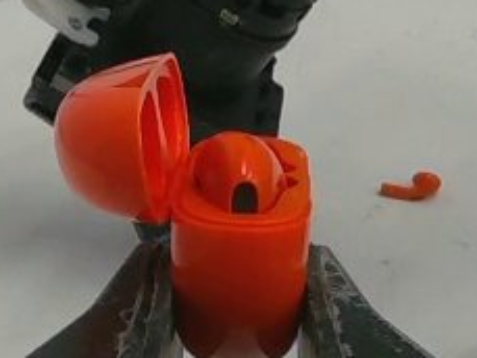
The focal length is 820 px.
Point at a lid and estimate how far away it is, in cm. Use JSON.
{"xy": [123, 125], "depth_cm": 11.5}
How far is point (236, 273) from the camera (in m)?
0.114
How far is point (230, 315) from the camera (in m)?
0.117
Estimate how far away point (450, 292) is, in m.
0.387
